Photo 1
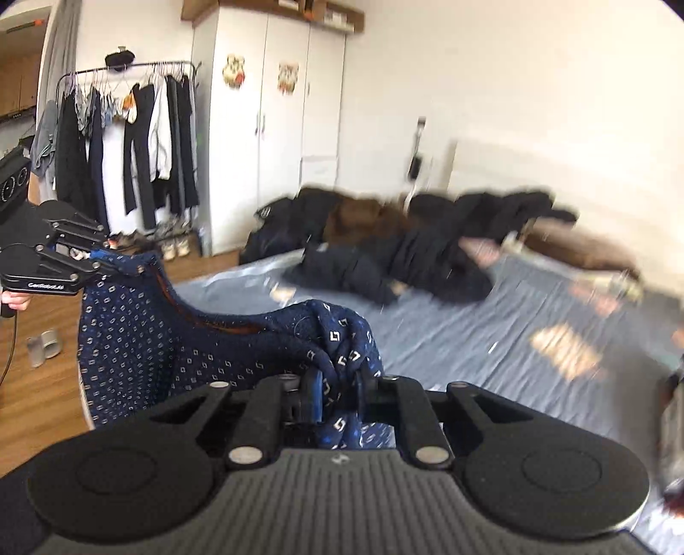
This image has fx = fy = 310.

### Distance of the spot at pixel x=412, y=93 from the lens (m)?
Roughly 1.93 m

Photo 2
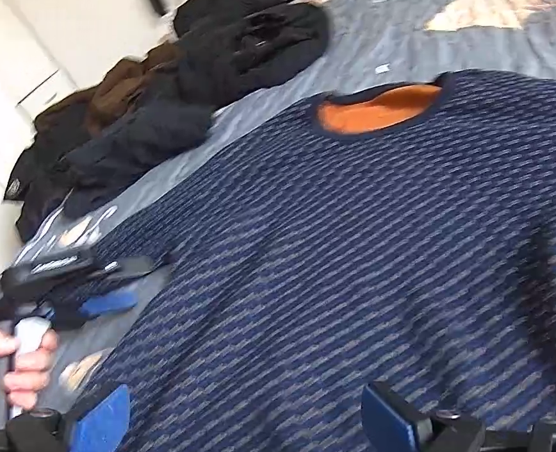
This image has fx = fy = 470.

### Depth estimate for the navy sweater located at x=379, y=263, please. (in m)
Roughly 0.35 m

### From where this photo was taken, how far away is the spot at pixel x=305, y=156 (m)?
Roughly 0.52 m

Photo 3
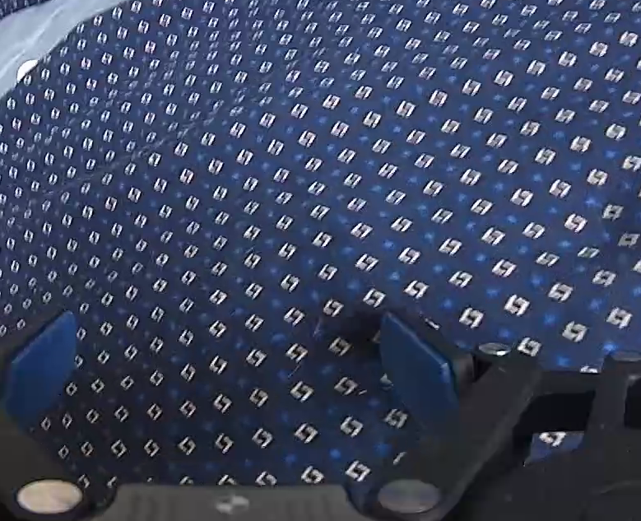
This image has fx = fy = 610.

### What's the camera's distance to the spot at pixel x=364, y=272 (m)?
Roughly 0.18 m

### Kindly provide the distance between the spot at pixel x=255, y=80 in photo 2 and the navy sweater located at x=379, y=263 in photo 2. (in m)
Roughly 0.57 m

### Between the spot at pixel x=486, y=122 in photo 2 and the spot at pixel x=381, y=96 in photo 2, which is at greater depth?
The spot at pixel x=381, y=96 in photo 2

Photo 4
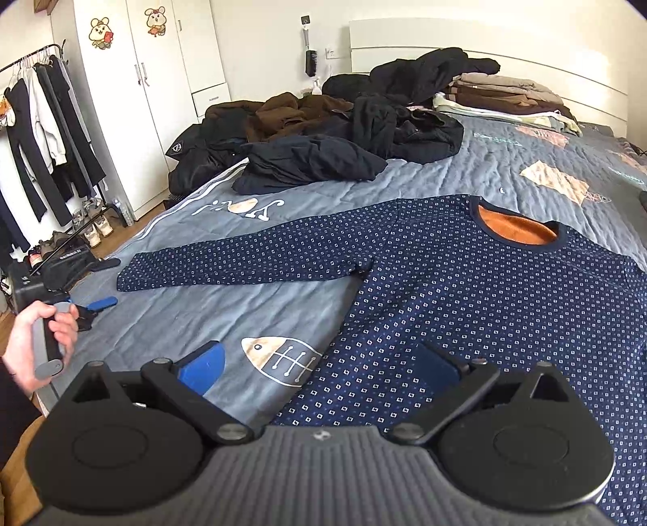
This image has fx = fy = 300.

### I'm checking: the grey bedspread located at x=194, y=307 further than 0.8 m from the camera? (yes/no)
No

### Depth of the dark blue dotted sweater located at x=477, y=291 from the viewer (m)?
Roughly 0.34 m

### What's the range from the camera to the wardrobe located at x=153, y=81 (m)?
Roughly 1.48 m

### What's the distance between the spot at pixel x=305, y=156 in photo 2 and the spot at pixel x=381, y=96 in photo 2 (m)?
Roughly 0.13 m

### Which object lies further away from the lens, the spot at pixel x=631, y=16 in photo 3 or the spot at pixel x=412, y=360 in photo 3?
The spot at pixel x=631, y=16 in photo 3

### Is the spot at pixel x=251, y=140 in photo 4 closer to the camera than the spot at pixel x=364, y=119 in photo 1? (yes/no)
Yes

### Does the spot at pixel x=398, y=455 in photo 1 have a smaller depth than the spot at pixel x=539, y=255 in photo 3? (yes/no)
Yes

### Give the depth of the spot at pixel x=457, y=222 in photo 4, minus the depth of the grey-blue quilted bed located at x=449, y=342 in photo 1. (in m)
-0.26 m

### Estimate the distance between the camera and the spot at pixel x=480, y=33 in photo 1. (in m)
Roughly 1.40 m

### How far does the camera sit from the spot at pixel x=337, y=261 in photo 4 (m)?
Roughly 0.40 m

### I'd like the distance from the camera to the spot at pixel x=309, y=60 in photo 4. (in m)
Roughly 1.63 m

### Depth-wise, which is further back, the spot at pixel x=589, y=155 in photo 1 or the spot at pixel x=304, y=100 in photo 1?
The spot at pixel x=304, y=100 in photo 1

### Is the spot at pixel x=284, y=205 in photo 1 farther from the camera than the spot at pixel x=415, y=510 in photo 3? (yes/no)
Yes

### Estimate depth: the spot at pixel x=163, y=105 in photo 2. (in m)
Roughly 0.76 m

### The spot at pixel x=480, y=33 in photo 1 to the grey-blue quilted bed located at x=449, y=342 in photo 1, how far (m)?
Roughly 2.01 m

